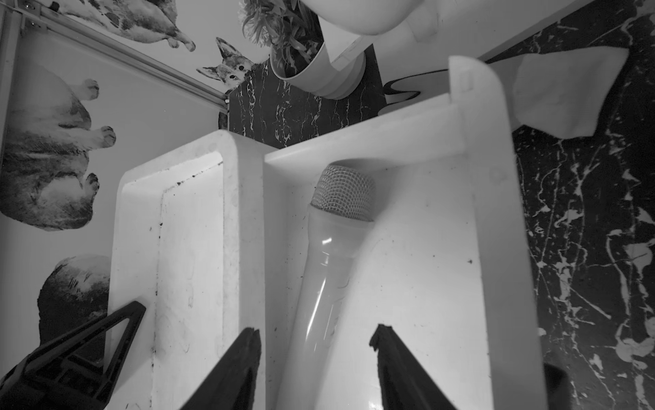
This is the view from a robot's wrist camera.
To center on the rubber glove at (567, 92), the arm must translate right.
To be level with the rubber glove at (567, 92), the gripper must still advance seventeen centimetres.
